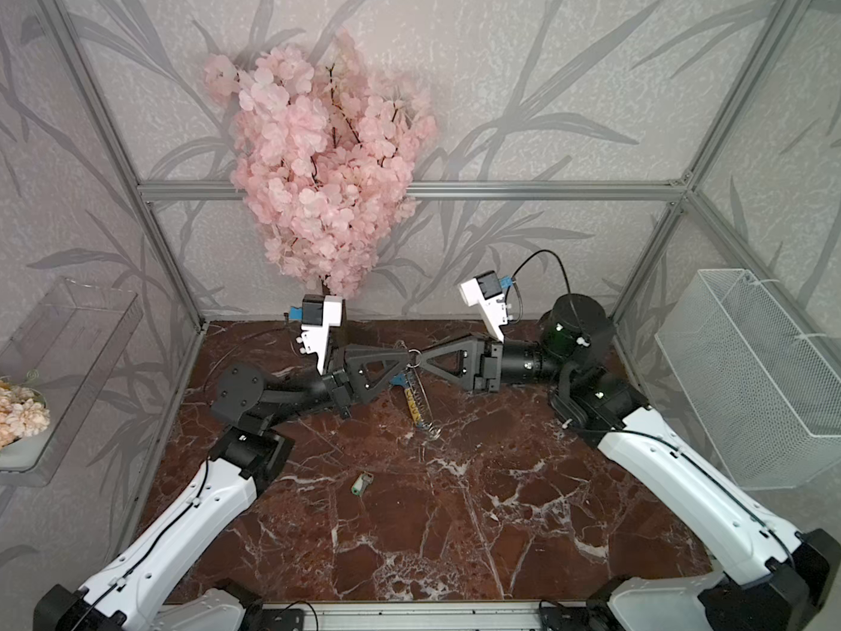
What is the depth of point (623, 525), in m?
0.87
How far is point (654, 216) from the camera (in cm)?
103.5
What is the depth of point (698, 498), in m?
0.44
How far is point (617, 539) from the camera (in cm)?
86.0
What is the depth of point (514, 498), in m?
0.91
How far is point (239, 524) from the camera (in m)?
0.88
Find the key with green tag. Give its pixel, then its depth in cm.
(363, 480), 92.8 cm
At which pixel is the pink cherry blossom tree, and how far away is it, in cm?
(324, 178), 76.3 cm
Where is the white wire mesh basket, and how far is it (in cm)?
(752, 411), 79.1 cm
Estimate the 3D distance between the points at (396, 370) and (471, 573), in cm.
48.5
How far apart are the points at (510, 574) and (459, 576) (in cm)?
9.5
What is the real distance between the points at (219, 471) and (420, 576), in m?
0.48
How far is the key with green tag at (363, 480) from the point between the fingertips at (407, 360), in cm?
45.8
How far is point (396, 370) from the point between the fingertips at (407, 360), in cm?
1.8
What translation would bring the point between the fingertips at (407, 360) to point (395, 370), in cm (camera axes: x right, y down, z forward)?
-1.6, 1.3, -0.1
